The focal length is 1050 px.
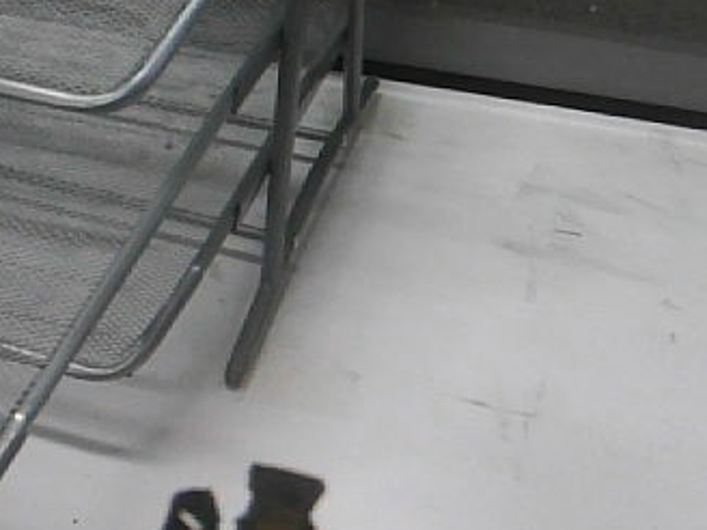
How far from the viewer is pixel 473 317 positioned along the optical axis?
1.643 ft

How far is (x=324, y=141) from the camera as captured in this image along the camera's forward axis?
0.575 meters

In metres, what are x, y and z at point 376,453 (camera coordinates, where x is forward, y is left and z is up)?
(0.432, -0.009, -0.077)

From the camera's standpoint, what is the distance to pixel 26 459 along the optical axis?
0.414 meters

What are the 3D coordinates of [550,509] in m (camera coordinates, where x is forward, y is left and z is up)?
(0.418, -0.075, -0.094)

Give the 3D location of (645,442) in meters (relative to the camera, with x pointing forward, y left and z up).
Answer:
(0.449, -0.118, -0.073)

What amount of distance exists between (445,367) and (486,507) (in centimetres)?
7.7

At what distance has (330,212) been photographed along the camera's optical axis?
55.7 cm

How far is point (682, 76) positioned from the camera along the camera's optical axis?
2.036ft

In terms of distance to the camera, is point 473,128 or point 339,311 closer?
point 339,311

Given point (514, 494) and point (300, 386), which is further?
point (300, 386)

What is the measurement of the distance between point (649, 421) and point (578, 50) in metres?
0.250

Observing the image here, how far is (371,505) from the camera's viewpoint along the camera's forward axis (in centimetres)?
41.2

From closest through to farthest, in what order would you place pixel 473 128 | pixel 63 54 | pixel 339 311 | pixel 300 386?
pixel 63 54 → pixel 300 386 → pixel 339 311 → pixel 473 128

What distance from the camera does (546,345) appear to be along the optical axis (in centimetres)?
49.0

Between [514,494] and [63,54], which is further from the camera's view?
[514,494]

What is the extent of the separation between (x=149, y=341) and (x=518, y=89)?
331 mm

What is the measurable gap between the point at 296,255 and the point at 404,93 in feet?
0.561

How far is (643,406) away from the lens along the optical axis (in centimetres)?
46.5

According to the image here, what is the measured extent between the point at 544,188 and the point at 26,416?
35.9 cm

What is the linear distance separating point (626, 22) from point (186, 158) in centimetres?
32.5

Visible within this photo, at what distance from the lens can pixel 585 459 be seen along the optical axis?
0.439 meters

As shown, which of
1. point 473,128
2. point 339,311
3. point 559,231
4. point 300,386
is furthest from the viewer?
point 473,128
